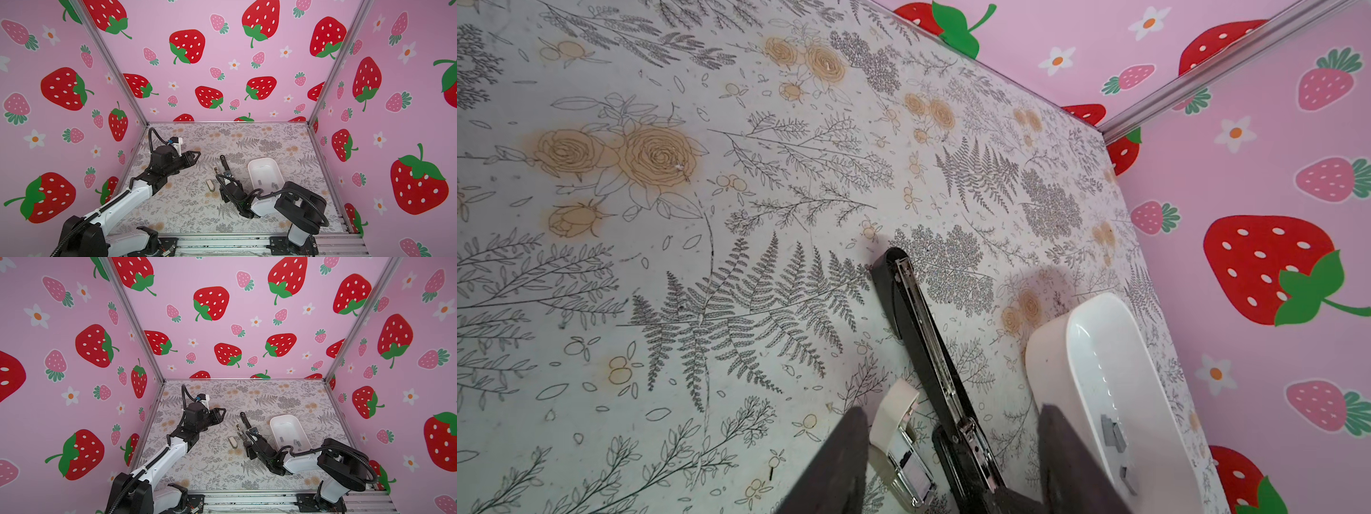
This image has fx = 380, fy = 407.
Q: Give the along-axis distance from the fingertip plane to the white tray at (1051, 352).
[a] 71 centimeters
[b] 38 centimeters
[c] 21 centimeters
[d] 11 centimeters
A: [c]
Q: need to line the fingers up with the white tray at (1051, 352), which way, left or right?
[a] left
[b] right
A: [b]
